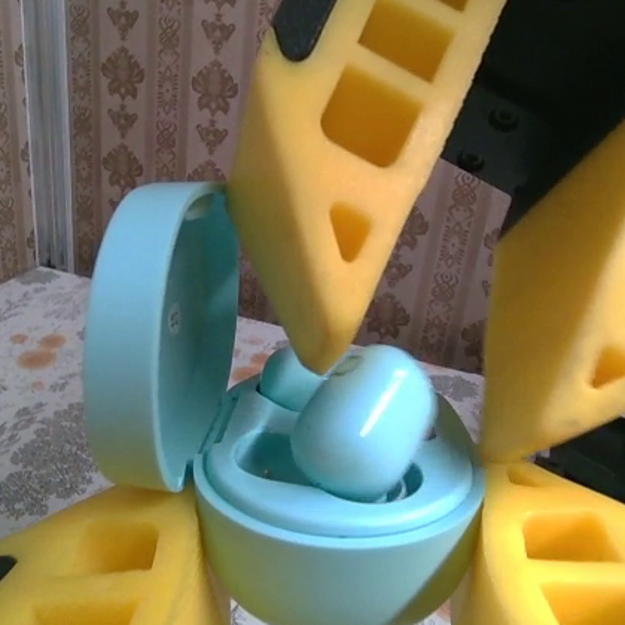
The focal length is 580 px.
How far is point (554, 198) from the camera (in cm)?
10.6
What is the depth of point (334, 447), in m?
0.067
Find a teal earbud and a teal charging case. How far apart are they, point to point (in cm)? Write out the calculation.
Teal earbud: at (360, 430), depth ≈ 6.8 cm
Teal charging case: at (335, 555), depth ≈ 6.1 cm
Offset in the image plane ≈ 1.2 cm
Depth offset = 6.8 − 6.1 = 0.7 cm
Straight-line distance = √(offset in the image plane² + depth offset²) = √(1.2² + 0.7²) = 1.4 cm
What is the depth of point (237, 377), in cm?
66.9
